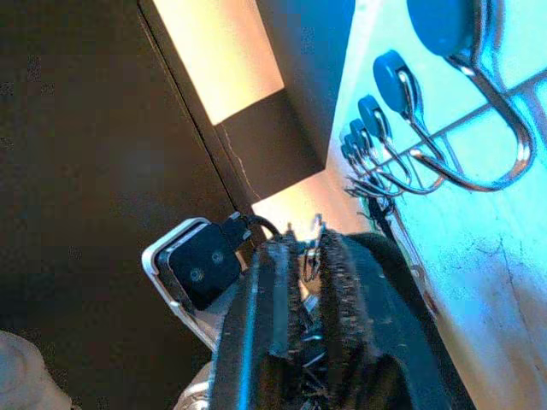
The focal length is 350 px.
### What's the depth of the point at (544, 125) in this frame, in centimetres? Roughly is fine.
8 centimetres

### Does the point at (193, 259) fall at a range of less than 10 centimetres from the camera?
No

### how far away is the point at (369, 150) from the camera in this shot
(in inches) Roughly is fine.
10 inches

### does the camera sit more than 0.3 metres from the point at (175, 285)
No

